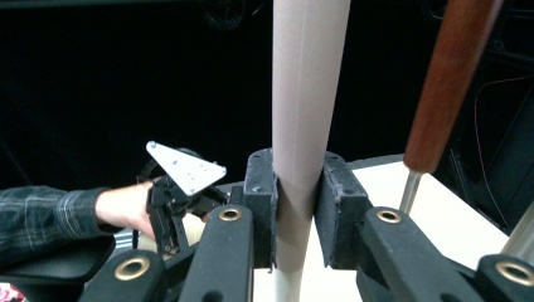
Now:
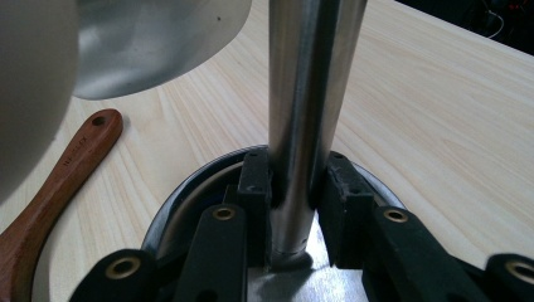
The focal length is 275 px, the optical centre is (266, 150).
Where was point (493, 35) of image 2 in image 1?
out of view
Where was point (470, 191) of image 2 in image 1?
out of view
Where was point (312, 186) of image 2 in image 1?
on the gripper
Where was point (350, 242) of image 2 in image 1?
on the gripper
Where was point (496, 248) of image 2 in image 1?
out of view
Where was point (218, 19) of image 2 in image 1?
out of view
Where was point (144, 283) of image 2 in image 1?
on the gripper
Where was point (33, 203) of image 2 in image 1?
out of view
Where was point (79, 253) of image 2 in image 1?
out of view
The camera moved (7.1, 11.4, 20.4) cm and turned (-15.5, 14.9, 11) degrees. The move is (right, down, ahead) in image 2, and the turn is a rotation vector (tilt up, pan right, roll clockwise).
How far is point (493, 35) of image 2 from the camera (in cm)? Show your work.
In image 1: out of view, so can't triangulate
Depth: about 122.0 cm
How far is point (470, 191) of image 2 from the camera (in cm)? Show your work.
In image 1: out of view, so can't triangulate
Depth: about 16.8 cm
